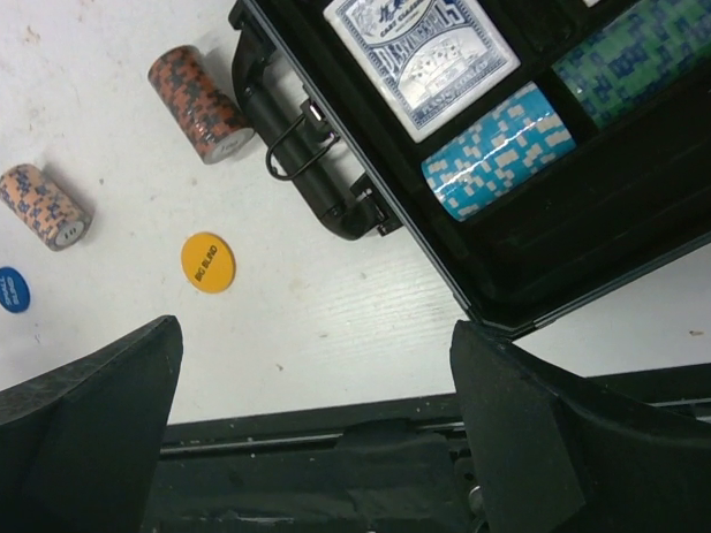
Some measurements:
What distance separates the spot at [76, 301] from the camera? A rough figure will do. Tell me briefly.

Measured from the camera, the spot at [76, 301] is 0.45 m away.

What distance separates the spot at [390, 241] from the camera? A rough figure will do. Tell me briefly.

Measured from the camera, the spot at [390, 241] is 0.33 m away.

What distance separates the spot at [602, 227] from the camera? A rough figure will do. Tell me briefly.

Measured from the camera, the spot at [602, 227] is 0.27 m away.

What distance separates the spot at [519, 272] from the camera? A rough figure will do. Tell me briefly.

Measured from the camera, the spot at [519, 272] is 0.29 m away.

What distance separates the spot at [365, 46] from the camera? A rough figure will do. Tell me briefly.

Measured from the camera, the spot at [365, 46] is 0.27 m away.

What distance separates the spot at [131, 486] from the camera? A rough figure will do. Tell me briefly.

Measured from the camera, the spot at [131, 486] is 0.11 m away.

